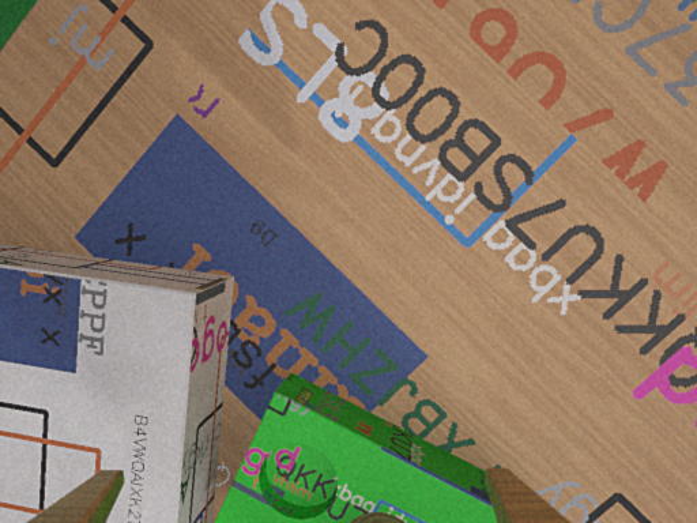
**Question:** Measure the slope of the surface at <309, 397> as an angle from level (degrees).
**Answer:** 90 deg

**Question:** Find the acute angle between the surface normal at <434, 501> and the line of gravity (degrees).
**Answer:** 0 deg

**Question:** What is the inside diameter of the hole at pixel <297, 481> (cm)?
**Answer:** 2.7 centimetres

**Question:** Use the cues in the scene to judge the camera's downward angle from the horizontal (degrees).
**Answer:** 79 deg

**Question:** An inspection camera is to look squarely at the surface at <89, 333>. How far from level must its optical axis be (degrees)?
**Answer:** 90 deg

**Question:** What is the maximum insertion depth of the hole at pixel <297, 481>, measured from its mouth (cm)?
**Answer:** 0.9 centimetres

